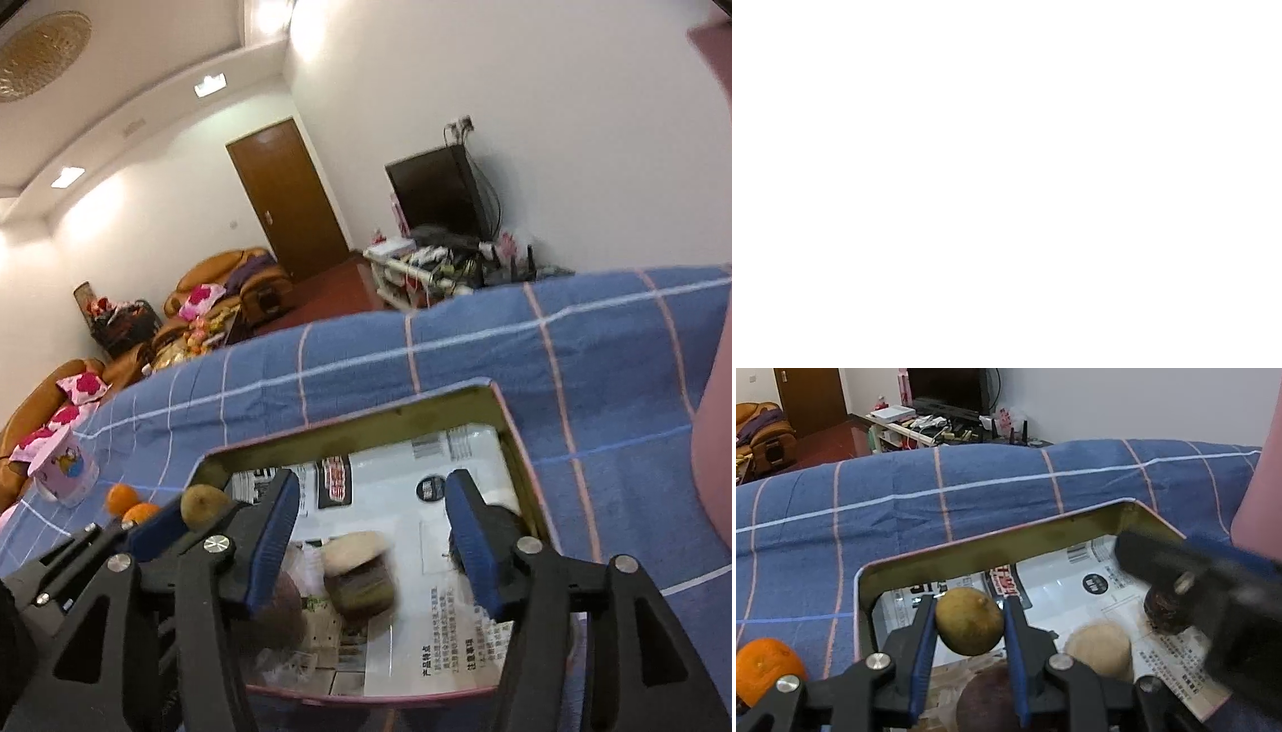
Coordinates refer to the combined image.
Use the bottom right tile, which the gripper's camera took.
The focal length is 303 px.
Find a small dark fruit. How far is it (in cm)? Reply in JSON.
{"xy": [1163, 611], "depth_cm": 14.5}
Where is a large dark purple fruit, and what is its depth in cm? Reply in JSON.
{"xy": [1002, 719], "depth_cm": 9.2}
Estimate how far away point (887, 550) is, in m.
0.225
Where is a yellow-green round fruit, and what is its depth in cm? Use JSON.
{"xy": [969, 619], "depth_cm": 10.2}
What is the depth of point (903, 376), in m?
2.011
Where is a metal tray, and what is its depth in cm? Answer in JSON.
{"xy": [978, 543], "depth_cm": 18.7}
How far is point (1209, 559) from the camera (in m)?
0.069
